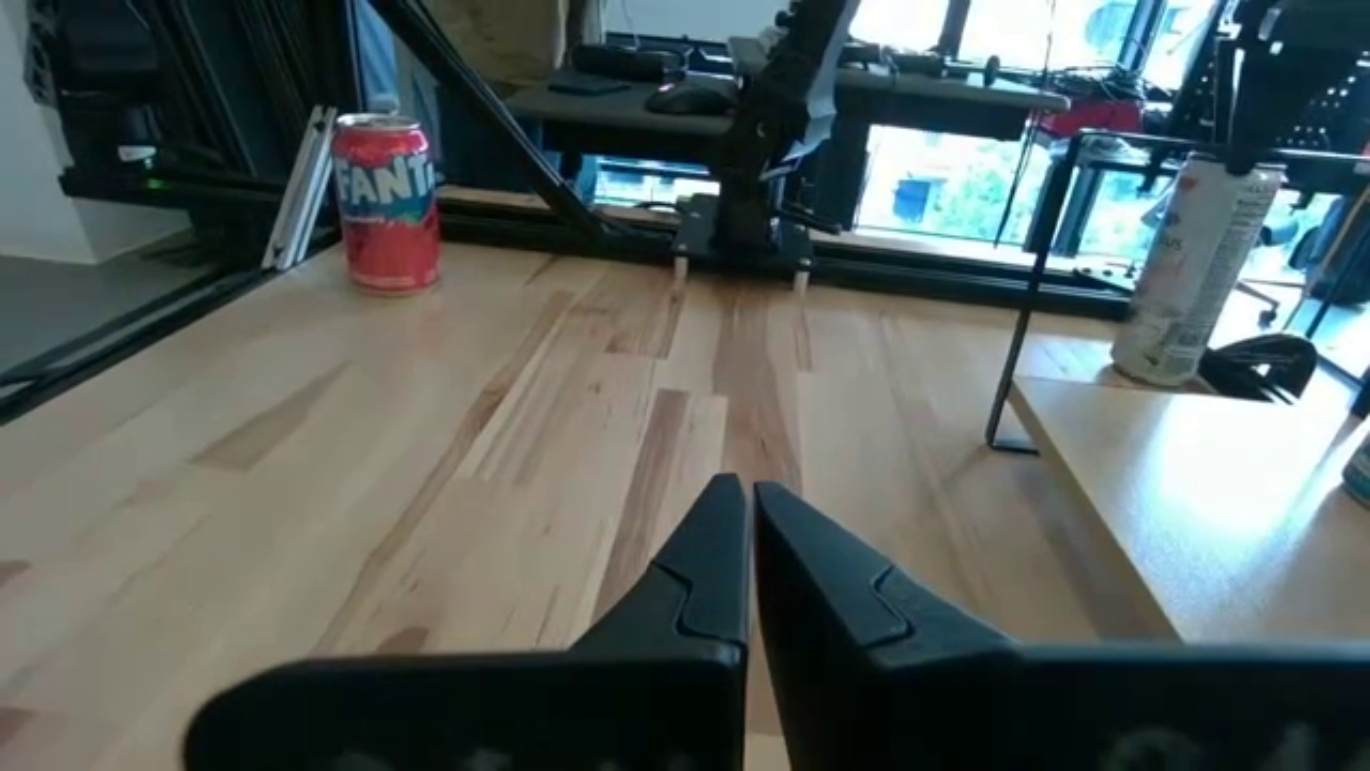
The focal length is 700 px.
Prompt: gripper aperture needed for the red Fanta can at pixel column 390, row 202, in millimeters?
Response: Looks like 64 mm.

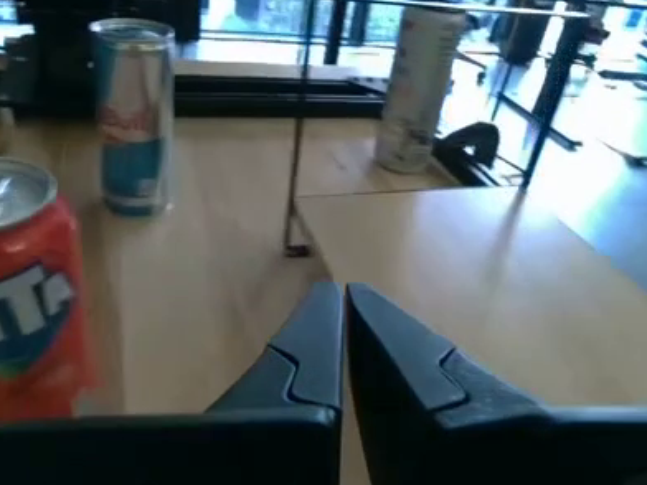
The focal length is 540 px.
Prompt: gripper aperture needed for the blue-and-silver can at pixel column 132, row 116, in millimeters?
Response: Looks like 50 mm.

